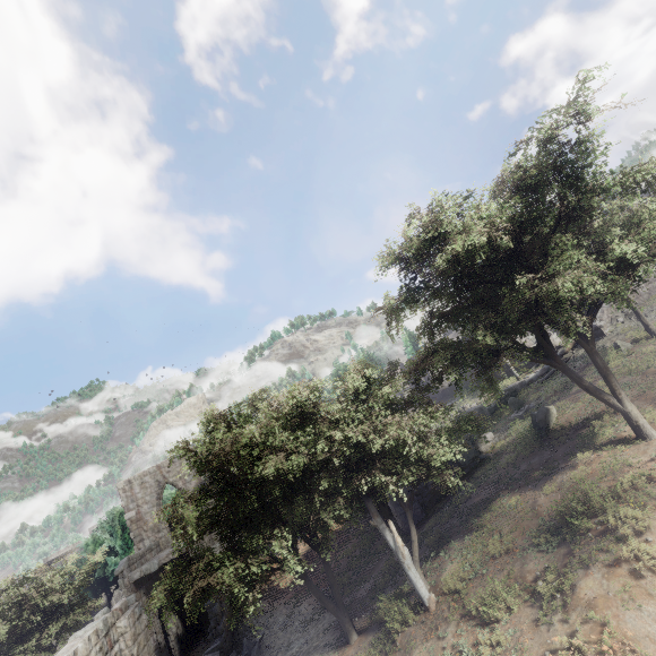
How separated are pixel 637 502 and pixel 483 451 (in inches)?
483

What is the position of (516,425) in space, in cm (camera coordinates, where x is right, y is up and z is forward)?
(1111, -576, 2191)

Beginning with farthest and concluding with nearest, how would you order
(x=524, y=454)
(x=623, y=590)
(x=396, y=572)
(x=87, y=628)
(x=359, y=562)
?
(x=359, y=562)
(x=524, y=454)
(x=396, y=572)
(x=87, y=628)
(x=623, y=590)

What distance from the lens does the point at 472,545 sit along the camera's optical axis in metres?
13.9

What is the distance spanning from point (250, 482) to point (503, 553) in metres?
9.05

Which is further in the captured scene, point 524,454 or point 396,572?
point 524,454

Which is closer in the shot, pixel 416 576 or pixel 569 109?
pixel 569 109

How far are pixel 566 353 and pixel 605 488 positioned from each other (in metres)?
21.5

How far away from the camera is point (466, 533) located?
15.0 m

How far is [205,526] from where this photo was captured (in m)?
15.5

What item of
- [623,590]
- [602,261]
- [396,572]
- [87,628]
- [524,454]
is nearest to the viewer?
[623,590]

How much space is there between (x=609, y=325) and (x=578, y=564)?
938 inches

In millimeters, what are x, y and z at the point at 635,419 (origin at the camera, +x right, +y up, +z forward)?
(11039, -3262, 13414)

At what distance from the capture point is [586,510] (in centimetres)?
1192

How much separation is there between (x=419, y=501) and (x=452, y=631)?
10309mm

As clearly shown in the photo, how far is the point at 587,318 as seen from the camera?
1404 centimetres

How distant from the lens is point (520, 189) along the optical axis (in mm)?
14039

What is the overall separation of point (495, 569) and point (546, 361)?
25.4 feet

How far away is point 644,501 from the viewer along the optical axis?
34.6 ft

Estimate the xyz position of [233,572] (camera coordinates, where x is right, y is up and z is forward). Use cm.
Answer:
(-303, -778, 1176)

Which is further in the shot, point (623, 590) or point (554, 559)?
point (554, 559)

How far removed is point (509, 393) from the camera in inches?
1178

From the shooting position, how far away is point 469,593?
1190cm
